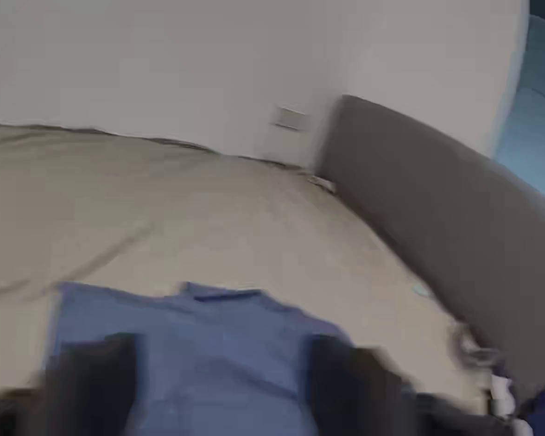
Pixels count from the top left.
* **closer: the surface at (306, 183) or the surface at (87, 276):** surface at (87, 276)
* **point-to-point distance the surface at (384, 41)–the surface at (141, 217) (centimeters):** 148.0
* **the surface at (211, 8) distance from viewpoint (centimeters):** 88.7
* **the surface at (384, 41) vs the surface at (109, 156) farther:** surface at (384, 41)
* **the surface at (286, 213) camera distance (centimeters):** 97.2
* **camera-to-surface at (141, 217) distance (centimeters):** 63.4
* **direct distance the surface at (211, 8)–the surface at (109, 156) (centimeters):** 78.2
